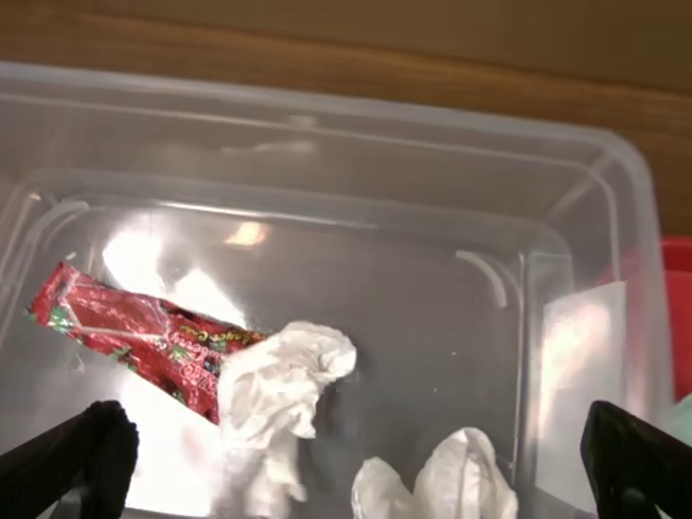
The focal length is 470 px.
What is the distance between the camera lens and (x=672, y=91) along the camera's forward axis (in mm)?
287

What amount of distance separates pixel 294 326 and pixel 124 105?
122 mm

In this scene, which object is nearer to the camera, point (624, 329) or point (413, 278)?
point (624, 329)

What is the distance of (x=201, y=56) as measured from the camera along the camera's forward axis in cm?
31.4

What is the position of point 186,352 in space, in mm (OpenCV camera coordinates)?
(-80, 47, 237)

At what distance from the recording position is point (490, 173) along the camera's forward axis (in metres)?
0.199

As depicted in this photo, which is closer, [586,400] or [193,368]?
[586,400]

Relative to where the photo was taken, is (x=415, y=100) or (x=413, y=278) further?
(x=415, y=100)

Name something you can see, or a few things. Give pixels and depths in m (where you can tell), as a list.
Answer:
- clear tub [574,188]
- red wrapper [129,335]: 0.239 m

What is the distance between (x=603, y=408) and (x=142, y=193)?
0.865ft

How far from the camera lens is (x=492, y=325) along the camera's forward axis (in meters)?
0.247

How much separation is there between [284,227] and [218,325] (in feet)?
0.219

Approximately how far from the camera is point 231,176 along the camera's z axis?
0.838ft

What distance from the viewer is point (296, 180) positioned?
0.805 feet

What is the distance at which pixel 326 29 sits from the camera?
0.977 feet

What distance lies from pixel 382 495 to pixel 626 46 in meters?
0.277

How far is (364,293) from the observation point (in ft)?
0.841

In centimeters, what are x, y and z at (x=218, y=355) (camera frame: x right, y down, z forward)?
(-6.3, 4.8, 23.4)
